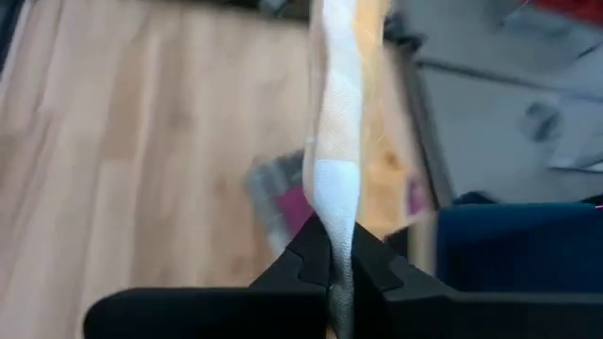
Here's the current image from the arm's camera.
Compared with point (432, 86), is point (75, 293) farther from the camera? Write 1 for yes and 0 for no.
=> 0
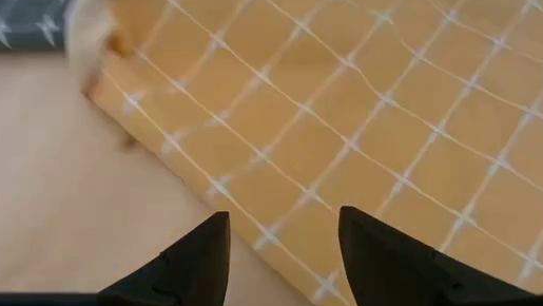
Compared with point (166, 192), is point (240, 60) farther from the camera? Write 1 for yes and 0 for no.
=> 1
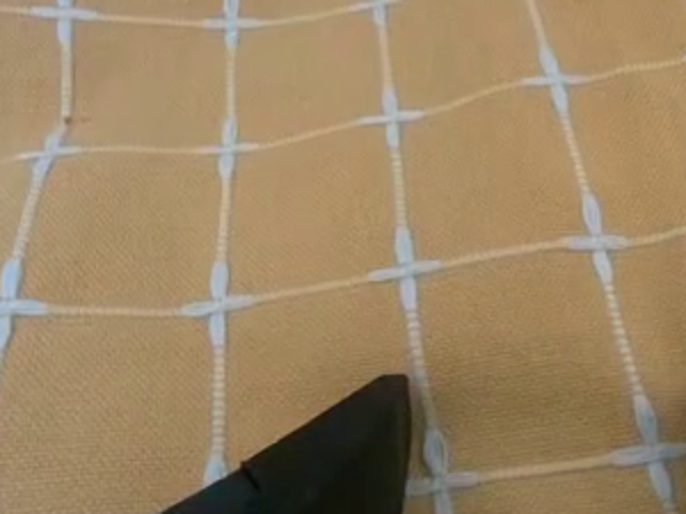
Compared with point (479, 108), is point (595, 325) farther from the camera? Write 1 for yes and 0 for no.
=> 0
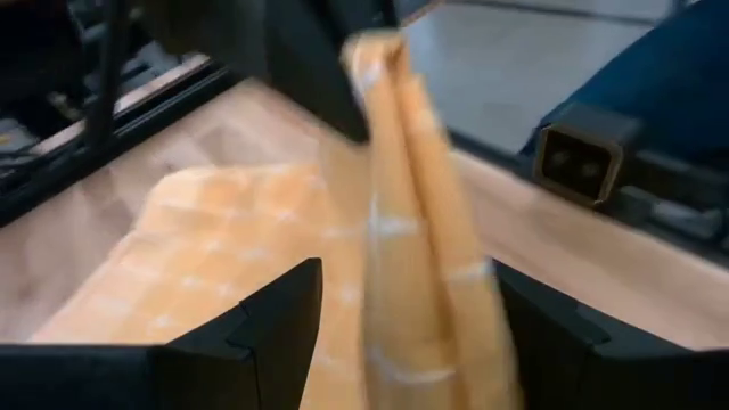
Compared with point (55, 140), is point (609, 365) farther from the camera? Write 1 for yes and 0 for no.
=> 0
